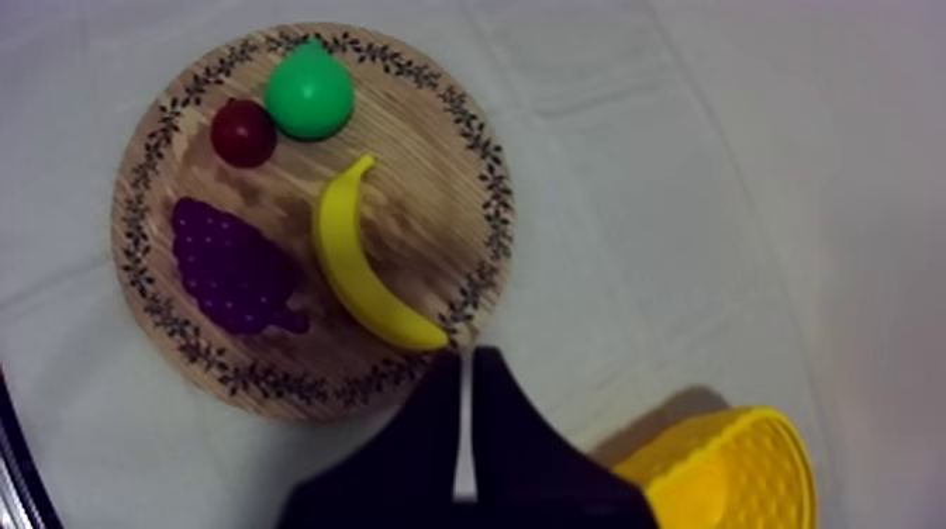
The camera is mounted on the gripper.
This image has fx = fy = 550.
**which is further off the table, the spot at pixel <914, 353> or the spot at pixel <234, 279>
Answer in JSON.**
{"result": "spot at pixel <914, 353>"}

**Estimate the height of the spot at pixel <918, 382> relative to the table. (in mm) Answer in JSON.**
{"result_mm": 119}

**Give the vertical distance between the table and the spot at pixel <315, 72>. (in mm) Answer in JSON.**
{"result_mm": 54}

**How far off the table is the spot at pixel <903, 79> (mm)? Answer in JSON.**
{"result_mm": 198}

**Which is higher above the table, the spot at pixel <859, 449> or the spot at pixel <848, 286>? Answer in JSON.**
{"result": "spot at pixel <848, 286>"}

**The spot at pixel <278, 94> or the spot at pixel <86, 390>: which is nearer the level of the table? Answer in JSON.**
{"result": "spot at pixel <86, 390>"}

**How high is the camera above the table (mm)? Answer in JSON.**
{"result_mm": 391}

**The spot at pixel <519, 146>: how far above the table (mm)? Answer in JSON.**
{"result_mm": 0}

